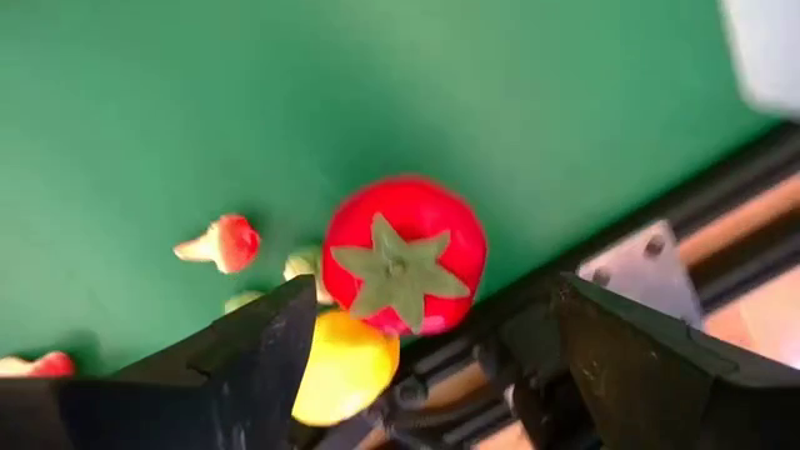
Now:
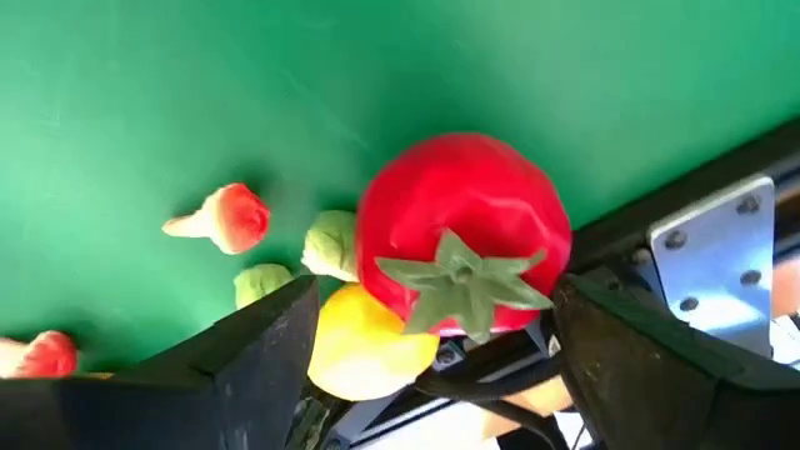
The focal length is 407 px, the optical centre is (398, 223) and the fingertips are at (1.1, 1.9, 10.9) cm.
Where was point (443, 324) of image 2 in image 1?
[384, 312]
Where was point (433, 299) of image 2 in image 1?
[374, 286]
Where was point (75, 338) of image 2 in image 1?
[76, 362]
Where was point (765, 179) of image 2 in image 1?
[663, 221]
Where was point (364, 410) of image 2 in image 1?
[339, 445]
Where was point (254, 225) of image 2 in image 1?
[247, 248]
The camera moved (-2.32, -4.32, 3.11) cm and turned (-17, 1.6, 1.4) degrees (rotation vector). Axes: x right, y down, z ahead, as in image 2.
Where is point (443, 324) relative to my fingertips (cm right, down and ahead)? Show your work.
Match in image 1: (384, 312)
Lens distortion: small
Without the rotation = (384, 312) rotated by (17, -1.6, -1.4) degrees = (374, 190)
Parallax in y = 190 − 324 = -134 px
Pixels from centre = 190 − 223 = -33 px
Depth = (focal length × move down − pixels from centre × move ahead) ÷ parallax = (407 × (-4.32) − (-33) × 3.11) ÷ (-134) = (-1758.24 − (-102.63)) ÷ (-134) = -1655.61 ÷ (-134) = 12.4 cm
Right of the camera = (x − centre x) × depth ÷ focal length = (443 − 398) × 12.4 ÷ 407 = 1.4 cm
Down from the camera = (y − centre y) × depth ÷ focal length = (324 − 223) × 12.4 ÷ 407 = 3.1 cm
From the fingertips = (right, down, depth) − fingertips = (1.4, 3.1, 12.4) − (1.1, 1.9, 10.9) = (0.3, 1.2, 1.5) cm
Between the fingers? maybe
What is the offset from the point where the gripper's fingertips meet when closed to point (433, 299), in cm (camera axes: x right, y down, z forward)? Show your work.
Match in image 1: (374, 286)
Lens distortion: small
Without the rotation = (374, 286) rotated by (17, -1.6, -1.4) degrees = (363, 165)
Parallax in y = 165 − 299 = -134 px
Pixels from centre = 165 − 223 = -58 px
Depth = (focal length × move down − pixels from centre × move ahead) ÷ parallax = (407 × (-4.32) − (-58) × 3.11) ÷ (-134) = (-1758.24 − (-180.38)) ÷ (-134) = -1577.86 ÷ (-134) = 11.8 cm
Right of the camera = (x − centre x) × depth ÷ focal length = (433 − 398) × 11.8 ÷ 407 = 1.0 cm
Down from the camera = (y − centre y) × depth ÷ focal length = (299 − 223) × 11.8 ÷ 407 = 2.2 cm
From the fingertips = (right, down, depth) − fingertips = (1.0, 2.2, 11.8) − (1.1, 1.9, 10.9) = (-0.1, 0.3, 0.9) cm
Between the fingers? maybe
